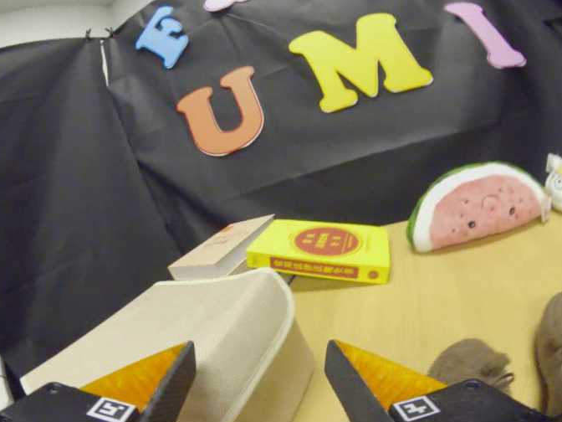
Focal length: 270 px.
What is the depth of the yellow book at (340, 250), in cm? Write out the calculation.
Actual size: about 25.5 cm
Opposite edges: (252, 242), (390, 256)
Size in the image = sqrt((390 - 252)^2 + (256 - 242)^2) = 139 px
Distance from the camera = focal length * actual size / size in the image = 270 * 25.5 / 139 = 49.5 cm
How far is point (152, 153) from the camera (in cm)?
102.2
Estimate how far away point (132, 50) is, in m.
0.968
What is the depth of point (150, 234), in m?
1.026
